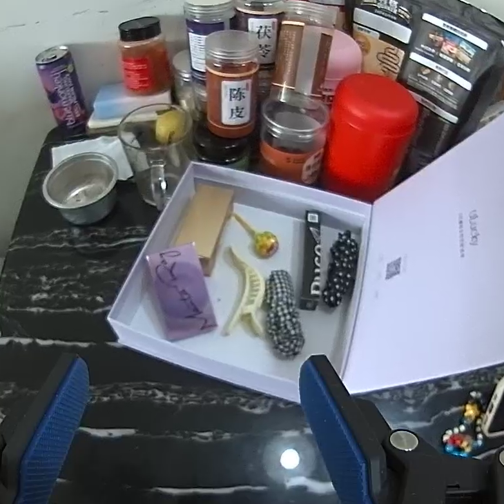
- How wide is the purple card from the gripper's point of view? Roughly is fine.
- around 51 millimeters
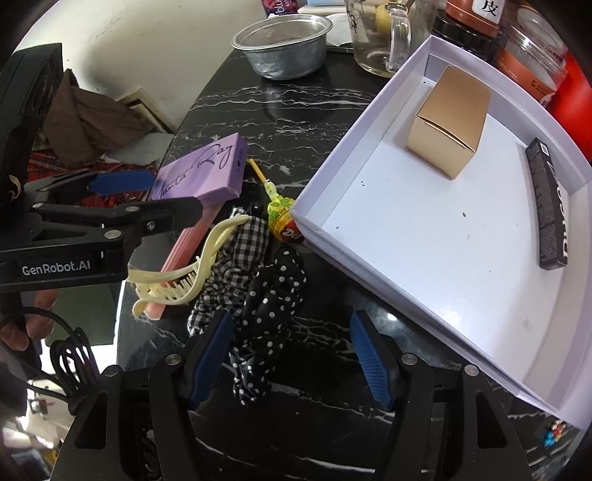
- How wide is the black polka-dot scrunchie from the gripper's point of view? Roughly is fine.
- around 29 millimeters
